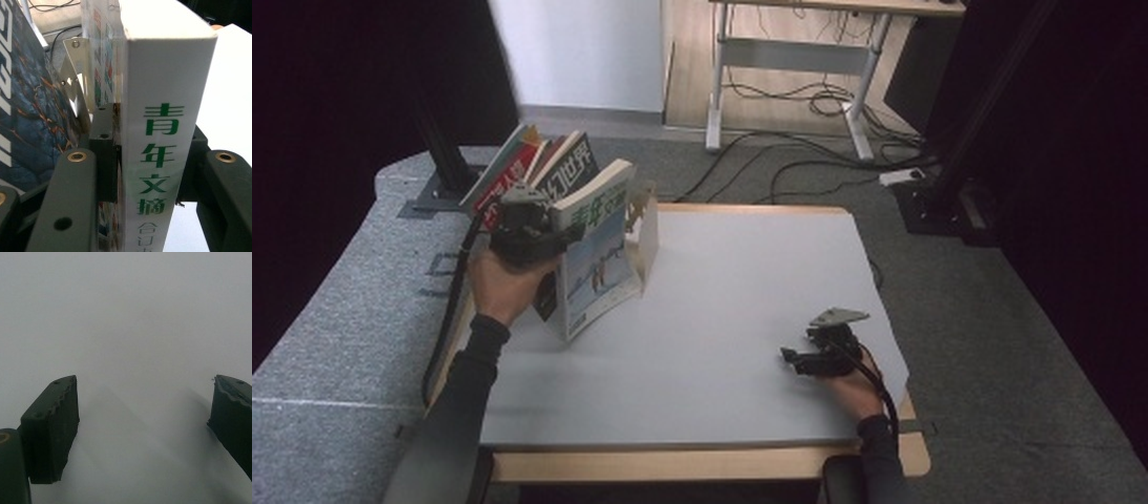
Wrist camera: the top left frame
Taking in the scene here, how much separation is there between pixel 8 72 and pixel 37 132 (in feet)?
0.13

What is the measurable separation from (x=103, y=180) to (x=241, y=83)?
1.506ft

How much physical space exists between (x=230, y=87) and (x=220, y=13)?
136.2 cm

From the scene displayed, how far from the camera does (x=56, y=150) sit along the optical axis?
0.552ft

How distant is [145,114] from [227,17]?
5.738 feet

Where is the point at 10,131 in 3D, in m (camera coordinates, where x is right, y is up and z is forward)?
(-0.057, -0.003, 0.113)

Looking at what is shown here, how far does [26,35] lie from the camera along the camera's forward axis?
20.2 cm

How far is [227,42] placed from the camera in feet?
1.80

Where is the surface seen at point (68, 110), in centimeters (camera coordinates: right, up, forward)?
(-6.6, 1.7, 26.0)

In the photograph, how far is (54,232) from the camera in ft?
0.16

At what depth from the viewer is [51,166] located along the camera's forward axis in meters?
0.15

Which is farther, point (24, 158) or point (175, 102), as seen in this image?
point (24, 158)

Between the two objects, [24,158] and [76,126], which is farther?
[76,126]

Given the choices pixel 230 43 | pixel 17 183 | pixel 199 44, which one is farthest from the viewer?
pixel 230 43

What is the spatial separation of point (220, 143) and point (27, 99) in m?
0.31

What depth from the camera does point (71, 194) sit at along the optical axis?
0.06 m

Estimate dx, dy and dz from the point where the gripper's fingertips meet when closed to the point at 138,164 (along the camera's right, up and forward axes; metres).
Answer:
(-0.005, -0.011, -0.036)

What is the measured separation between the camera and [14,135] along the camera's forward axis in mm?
114

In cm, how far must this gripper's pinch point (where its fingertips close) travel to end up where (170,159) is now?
3.8

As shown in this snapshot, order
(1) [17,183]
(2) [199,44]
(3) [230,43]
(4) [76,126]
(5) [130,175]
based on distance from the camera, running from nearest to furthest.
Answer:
(2) [199,44], (5) [130,175], (1) [17,183], (4) [76,126], (3) [230,43]

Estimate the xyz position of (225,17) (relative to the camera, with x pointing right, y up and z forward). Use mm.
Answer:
(665, 729, 1522)

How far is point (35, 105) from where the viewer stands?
6.29 inches

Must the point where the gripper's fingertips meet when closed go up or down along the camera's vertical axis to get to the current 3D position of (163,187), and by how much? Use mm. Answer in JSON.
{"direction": "down", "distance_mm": 20}

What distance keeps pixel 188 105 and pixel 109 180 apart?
0.04m

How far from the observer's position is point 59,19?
1802mm

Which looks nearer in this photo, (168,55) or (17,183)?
(168,55)

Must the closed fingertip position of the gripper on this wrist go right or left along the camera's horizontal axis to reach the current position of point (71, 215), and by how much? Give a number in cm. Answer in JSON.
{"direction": "left", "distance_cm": 2.1}
